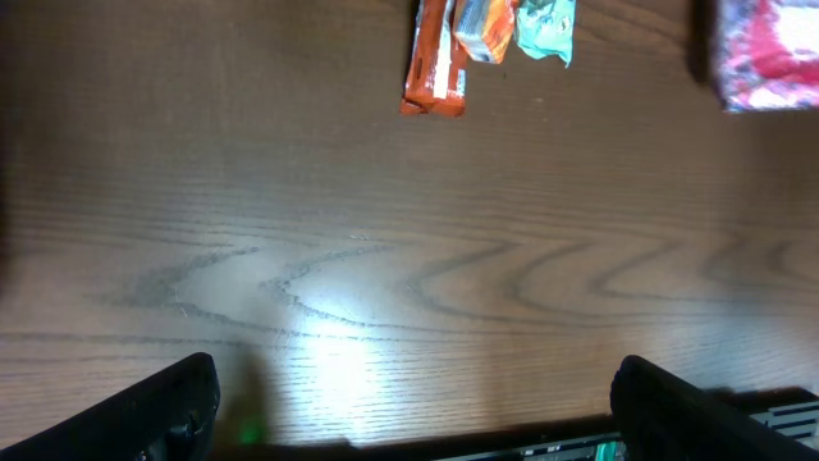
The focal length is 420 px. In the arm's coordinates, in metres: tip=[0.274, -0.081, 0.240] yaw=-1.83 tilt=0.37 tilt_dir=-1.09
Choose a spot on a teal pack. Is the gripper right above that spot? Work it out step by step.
Teal pack: pixel (544, 26)
Where the gripper would land: (323, 208)
Gap right in the picture ≈ 0.156 m
Gap up in the picture ≈ 0.137 m
Picture right, in the arm's axes = (cos(yaw), sin(yaw)) = (cos(-1.83), sin(-1.83)) = (-0.256, -0.967)
Picture up, in the arm's axes = (-sin(yaw), cos(yaw)) = (0.967, -0.256)
Move = gap right · picture right + gap up · picture up = 0.156 · (-0.256, -0.967) + 0.137 · (0.967, -0.256) = (0.093, -0.186) m
Target = tip + move = (0.274, -0.081) + (0.093, -0.186) = (0.367, -0.267) m
Distance to move = √(0.093² + (-0.186)²) = 0.208 m
Lined up (within 0.02 m)? 0.208 ≥ 0.02, so no
